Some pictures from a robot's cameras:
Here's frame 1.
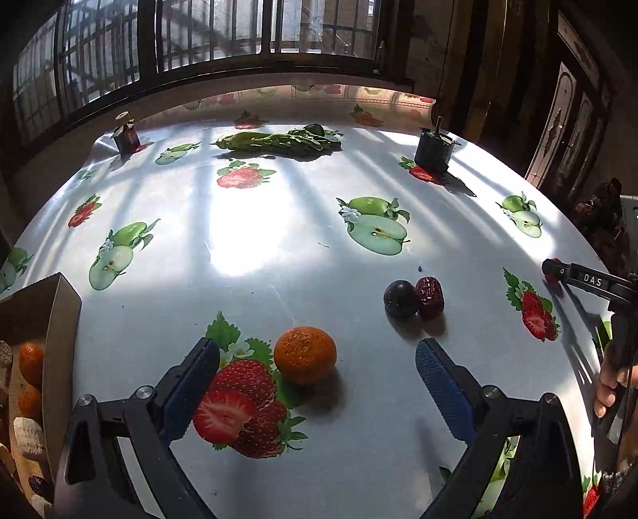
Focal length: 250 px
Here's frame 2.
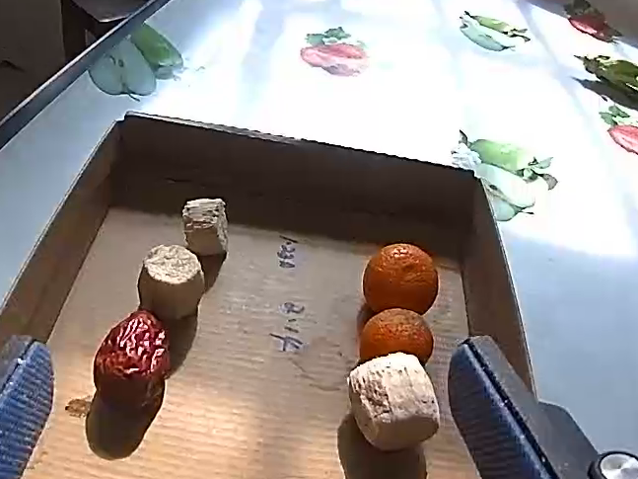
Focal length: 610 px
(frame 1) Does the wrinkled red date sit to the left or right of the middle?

right

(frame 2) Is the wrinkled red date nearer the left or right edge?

left

